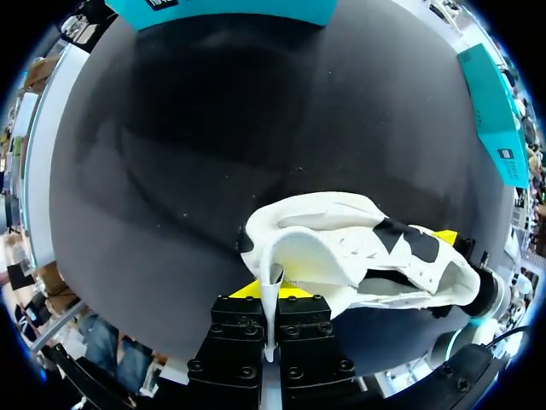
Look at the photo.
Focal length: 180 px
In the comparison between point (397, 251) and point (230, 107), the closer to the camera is point (397, 251).
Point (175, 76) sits 16.6 centimeters from the camera.
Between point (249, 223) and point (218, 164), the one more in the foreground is point (249, 223).
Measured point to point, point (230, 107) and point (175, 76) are 10.4 centimeters apart.
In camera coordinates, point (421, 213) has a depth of 19.7 centimeters.
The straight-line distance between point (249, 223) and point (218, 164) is 8.0 centimeters.
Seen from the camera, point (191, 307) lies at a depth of 21.2 centimeters.
